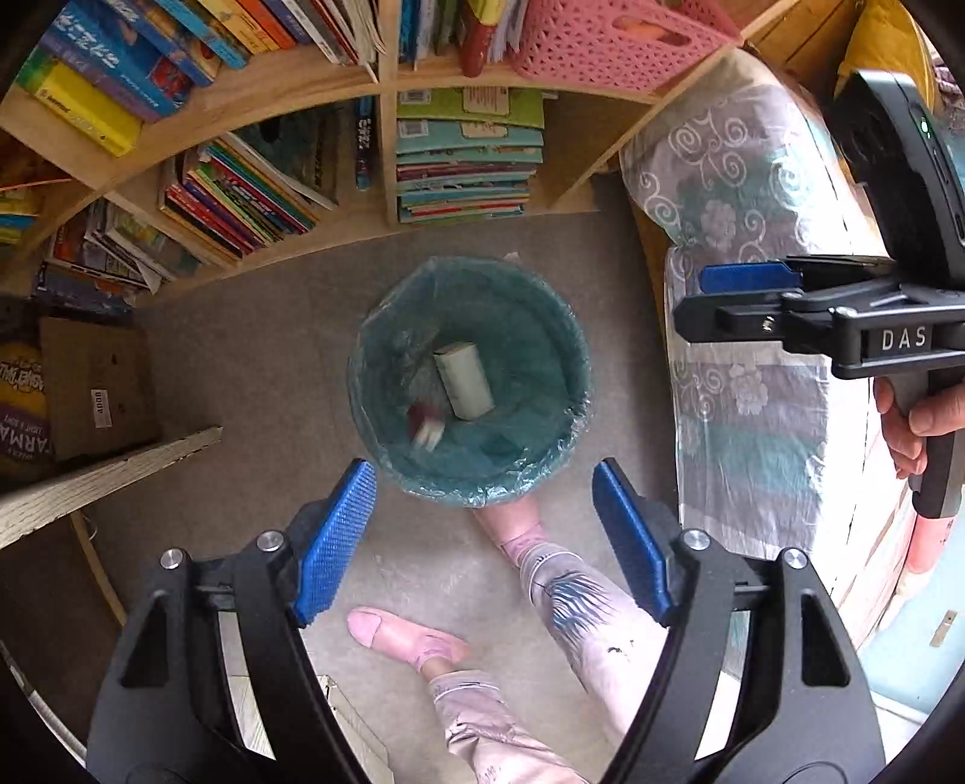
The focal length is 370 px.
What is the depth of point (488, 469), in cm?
41.1
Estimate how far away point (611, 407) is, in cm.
68.8
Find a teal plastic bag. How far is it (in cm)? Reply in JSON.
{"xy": [573, 374], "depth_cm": 39.7}
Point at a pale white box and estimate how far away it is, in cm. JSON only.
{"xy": [464, 379], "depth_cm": 50.2}
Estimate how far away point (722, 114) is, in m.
0.293
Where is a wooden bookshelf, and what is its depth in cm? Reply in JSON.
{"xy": [386, 79], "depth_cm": 21.9}
